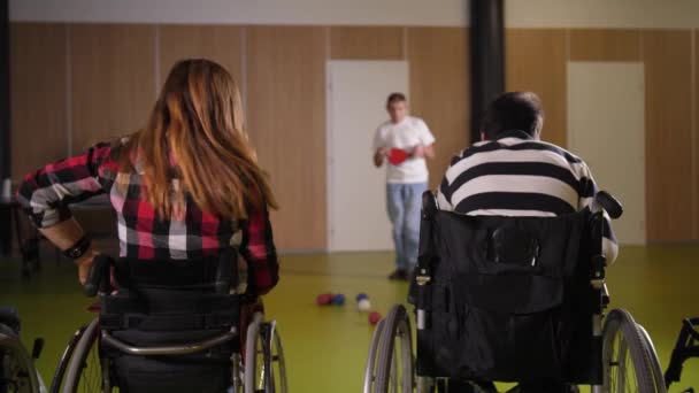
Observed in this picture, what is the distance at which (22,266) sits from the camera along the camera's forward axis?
289 inches

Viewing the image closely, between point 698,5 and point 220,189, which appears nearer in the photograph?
point 220,189

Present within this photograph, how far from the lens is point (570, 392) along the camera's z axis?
2.22 metres

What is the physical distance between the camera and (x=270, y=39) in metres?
8.52

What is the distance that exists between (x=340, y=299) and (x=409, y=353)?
3.09 m

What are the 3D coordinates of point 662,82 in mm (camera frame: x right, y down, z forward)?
(3377, -1233, 9102)

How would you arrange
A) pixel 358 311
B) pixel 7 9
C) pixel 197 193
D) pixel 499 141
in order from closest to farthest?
pixel 197 193
pixel 499 141
pixel 358 311
pixel 7 9

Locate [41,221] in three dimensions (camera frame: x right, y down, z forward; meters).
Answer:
(-0.70, 0.06, 1.93)

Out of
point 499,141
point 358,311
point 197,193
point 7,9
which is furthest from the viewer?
point 7,9

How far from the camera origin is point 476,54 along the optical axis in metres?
8.70

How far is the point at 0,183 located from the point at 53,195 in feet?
21.9

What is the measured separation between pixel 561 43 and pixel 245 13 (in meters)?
3.34

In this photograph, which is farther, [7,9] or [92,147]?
[7,9]

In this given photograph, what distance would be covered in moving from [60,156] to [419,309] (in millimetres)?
6962

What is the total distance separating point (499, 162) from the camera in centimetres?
214

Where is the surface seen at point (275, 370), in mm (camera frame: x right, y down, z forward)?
(-306, 718, 3479)

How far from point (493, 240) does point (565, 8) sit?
24.7ft

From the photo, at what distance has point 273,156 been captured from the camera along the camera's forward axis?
8625 mm

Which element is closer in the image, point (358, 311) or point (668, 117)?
point (358, 311)

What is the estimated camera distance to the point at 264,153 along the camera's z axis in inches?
339

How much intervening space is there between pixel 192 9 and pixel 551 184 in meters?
6.90

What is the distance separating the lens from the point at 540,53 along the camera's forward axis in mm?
8938

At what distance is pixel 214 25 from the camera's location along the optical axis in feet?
27.7
